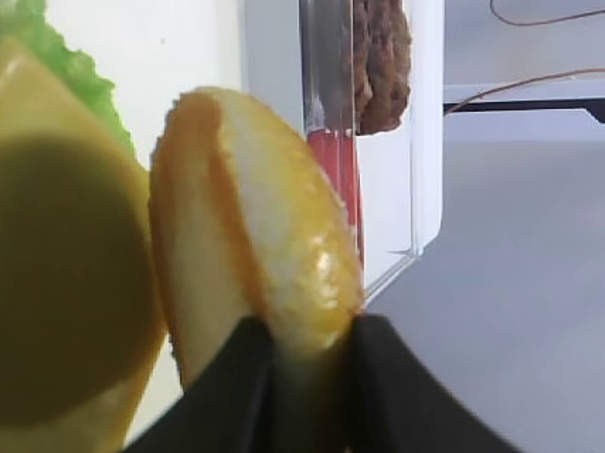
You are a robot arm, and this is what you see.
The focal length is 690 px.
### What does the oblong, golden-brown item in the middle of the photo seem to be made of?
Bread, or an imitation of it

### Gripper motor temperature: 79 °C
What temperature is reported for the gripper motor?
79 °C

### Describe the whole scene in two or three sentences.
A close-up view shows a golden, bread-like oblong item in the middle, with the dark, blurry tips of the gripper at the bottom edge. To its left are a large yellow item and something green and frilly, and behind it are a red item and a bumpy brown one in a white container. A plain grey surface fills much of the right side, with a thin brownish cord near the top.

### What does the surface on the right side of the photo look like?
It is a plain, smooth grey surface.

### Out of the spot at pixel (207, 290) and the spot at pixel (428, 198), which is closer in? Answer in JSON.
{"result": "spot at pixel (207, 290)"}

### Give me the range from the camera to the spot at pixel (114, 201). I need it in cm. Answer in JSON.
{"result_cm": 17.1}

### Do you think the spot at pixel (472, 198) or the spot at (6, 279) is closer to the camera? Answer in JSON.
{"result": "spot at (6, 279)"}

